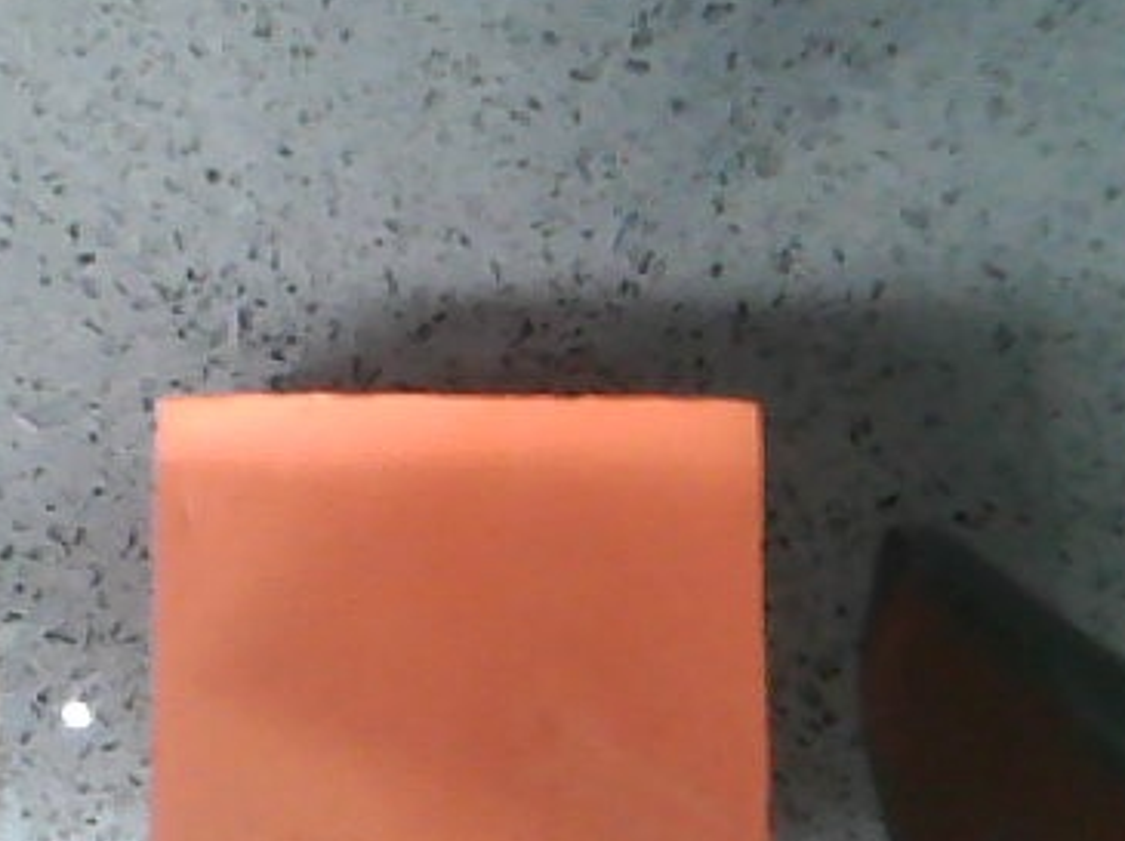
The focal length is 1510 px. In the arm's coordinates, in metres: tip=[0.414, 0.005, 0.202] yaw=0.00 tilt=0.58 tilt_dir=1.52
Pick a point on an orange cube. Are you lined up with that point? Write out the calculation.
Orange cube: pixel (460, 700)
Spot straight below the gripper: (450, 641)
Gap right in the picture ~ 0.001 m
Gap up in the picture ~ -0.005 m
Picture right, in the arm's axes = (cos(yaw), sin(yaw)) = (cos(0.00), sin(0.00)) = (1.000, 0.000)
Picture up, in the arm's axes = (-sin(yaw), cos(yaw)) = (0.000, 1.000)
Move = gap right * picture right + gap up * picture up = 0.001 * (1.000, 0.000) + (-0.005) * (0.000, 1.000) = (0.001, -0.005) m
Target = tip + move = (0.414, 0.005) + (0.001, -0.005) = (0.415, 0.000) m
Distance to move = sqrt(0.001**2 + (-0.005)**2) = 0.005 m
Lined up (within 0.02 m)? 0.005 < 0.02, so yes
